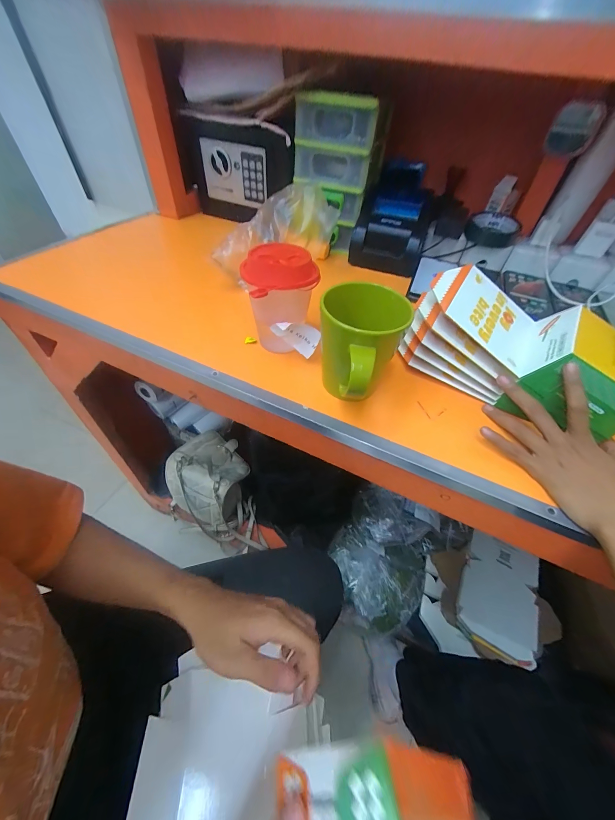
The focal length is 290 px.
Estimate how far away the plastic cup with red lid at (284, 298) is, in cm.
34.9
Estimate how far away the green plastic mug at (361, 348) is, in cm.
30.3
